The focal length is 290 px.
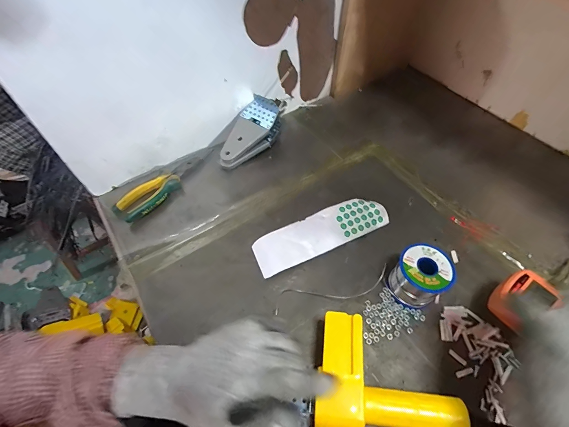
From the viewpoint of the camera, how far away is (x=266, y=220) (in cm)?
47.8

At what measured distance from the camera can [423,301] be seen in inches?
15.70

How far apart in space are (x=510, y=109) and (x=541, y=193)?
20.7 centimetres

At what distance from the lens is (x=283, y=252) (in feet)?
1.409

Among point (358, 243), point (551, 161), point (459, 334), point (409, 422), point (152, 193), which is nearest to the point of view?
point (409, 422)

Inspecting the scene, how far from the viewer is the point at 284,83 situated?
592 millimetres

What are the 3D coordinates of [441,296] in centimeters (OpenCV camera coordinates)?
(21.7, 11.5, 40.2)

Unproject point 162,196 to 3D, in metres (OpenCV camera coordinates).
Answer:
(-0.206, -0.029, 0.492)

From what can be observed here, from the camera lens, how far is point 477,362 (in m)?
0.355

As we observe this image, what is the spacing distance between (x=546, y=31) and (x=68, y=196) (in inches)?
34.70

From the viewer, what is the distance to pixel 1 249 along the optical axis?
1439 millimetres

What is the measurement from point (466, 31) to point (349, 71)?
0.818ft

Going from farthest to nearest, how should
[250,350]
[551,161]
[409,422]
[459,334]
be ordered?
1. [551,161]
2. [459,334]
3. [409,422]
4. [250,350]

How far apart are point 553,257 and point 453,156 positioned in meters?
0.232

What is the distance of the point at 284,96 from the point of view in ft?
1.998

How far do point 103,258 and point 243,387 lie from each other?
1.319m

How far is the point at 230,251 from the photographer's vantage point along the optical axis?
43.9 centimetres

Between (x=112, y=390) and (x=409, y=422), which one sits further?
(x=409, y=422)

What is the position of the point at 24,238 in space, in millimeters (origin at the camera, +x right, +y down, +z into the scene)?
(-1287, 124, 1446)

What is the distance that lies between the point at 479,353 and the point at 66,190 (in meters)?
0.669

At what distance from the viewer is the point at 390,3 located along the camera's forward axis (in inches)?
25.44

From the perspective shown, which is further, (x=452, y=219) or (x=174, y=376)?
(x=452, y=219)

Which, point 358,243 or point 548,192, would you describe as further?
point 548,192
